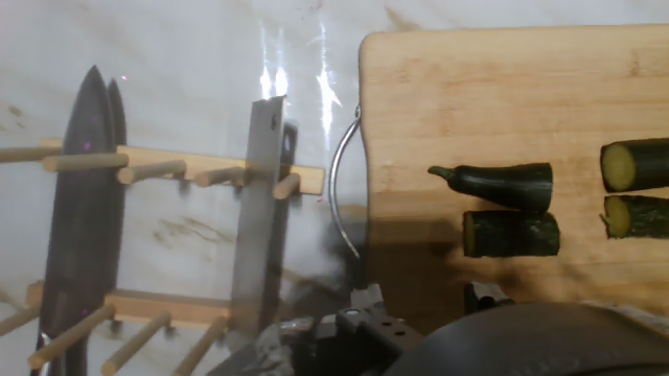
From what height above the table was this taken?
It's 37.2 cm up.

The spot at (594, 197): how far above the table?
It's 1.8 cm up.

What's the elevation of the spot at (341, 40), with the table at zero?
It's 0.0 cm up.

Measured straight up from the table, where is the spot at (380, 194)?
Its height is 1.7 cm.

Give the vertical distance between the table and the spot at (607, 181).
It's 2.3 cm up.

